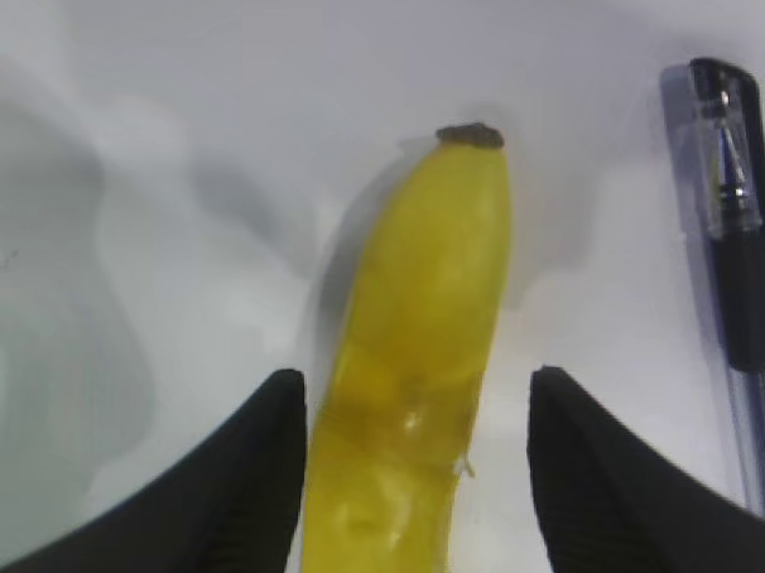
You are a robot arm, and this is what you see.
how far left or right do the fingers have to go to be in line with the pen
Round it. 7 centimeters to the right to line up with the pen.
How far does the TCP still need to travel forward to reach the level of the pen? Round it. 2 centimeters from the fingertips.
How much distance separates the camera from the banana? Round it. It's about 13 centimeters away.
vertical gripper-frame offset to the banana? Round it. Around 1 centimeter up, I think.
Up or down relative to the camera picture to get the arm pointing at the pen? The answer is up.
